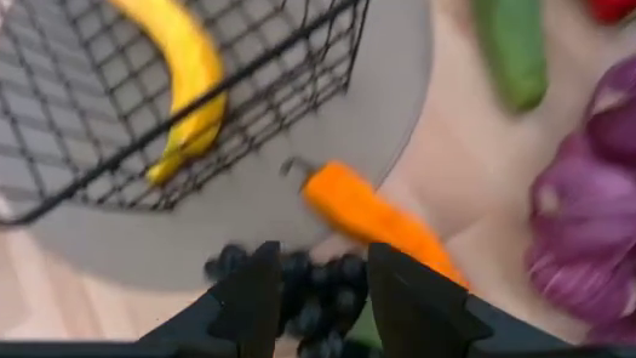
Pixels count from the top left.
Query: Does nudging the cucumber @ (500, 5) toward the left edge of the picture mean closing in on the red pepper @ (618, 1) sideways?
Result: no
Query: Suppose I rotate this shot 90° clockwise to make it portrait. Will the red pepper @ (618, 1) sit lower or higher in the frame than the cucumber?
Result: lower
